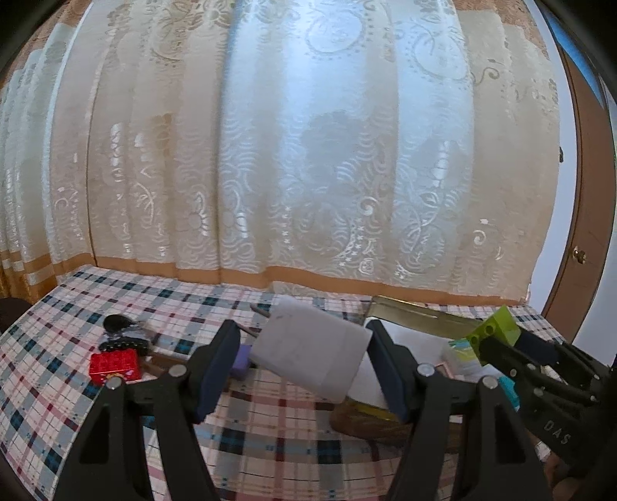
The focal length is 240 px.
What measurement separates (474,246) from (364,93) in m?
0.343

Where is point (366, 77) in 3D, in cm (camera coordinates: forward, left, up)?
(25.4, -9.3, 27.0)

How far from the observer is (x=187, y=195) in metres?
0.325

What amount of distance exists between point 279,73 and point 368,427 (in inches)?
18.02

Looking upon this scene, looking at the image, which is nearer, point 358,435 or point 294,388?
point 358,435

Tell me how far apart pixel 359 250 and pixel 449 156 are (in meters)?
0.224

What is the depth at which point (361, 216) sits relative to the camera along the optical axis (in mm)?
348

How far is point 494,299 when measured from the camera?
421 mm

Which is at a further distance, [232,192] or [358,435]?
[232,192]

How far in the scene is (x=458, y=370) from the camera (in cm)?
23.1

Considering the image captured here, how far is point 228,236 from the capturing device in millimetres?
358

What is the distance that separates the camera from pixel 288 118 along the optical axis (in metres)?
0.319

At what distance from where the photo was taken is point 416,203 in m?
0.341

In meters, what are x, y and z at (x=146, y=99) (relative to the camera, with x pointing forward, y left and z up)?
(0.254, 0.256, 0.271)

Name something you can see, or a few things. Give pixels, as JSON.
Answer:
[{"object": "purple block", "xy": [240, 361]}]

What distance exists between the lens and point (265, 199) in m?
0.353

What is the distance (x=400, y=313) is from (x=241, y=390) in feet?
0.809

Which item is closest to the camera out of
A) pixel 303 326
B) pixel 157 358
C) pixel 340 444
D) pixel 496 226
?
pixel 303 326
